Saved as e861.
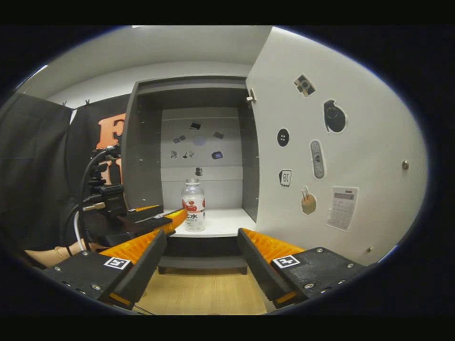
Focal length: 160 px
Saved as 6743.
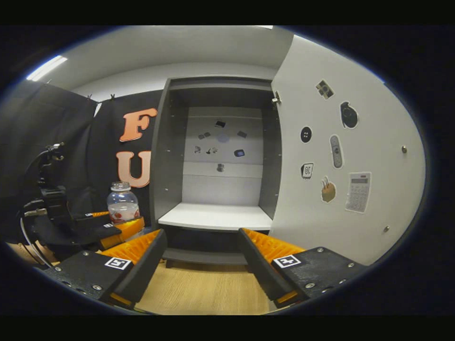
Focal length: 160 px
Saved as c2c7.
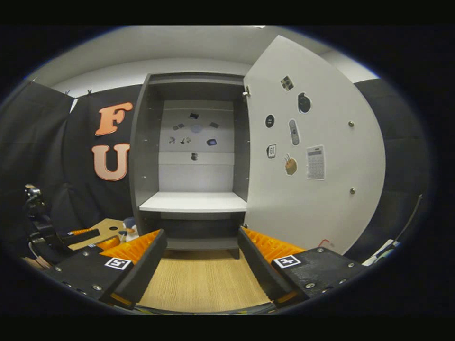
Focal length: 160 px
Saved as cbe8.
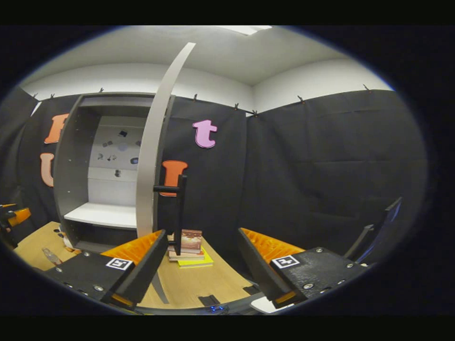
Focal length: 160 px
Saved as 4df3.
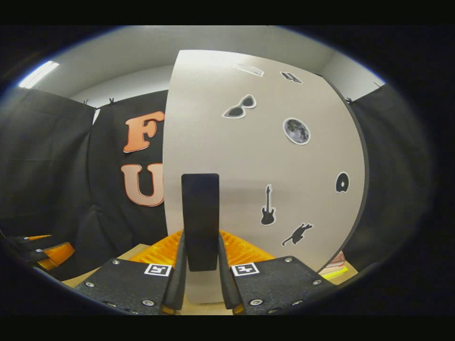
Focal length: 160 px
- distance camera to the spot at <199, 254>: 12.3 centimetres.
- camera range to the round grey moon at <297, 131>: 20.6 centimetres.
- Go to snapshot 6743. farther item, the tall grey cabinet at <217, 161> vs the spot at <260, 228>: The tall grey cabinet at <217, 161>.
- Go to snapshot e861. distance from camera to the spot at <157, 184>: 64.8 centimetres.
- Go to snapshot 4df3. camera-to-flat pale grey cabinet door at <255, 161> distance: 19.0 centimetres.
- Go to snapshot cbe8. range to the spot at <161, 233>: 12.4 centimetres.
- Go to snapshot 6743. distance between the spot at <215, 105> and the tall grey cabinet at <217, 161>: 34.8 centimetres.
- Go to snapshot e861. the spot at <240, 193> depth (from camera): 75.9 centimetres.
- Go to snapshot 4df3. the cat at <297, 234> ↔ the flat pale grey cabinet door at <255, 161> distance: 14.3 centimetres.
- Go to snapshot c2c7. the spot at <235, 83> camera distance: 57.4 centimetres.
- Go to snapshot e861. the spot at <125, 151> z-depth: 36.5 centimetres.
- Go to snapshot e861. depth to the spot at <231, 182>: 76.0 centimetres.
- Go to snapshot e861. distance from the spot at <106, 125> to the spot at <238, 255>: 130.6 centimetres.
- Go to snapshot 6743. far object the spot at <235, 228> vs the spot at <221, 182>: The spot at <221, 182>.
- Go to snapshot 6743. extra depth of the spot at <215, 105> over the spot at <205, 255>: 19.1 centimetres.
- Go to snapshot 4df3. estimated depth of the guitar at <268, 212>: 18.8 centimetres.
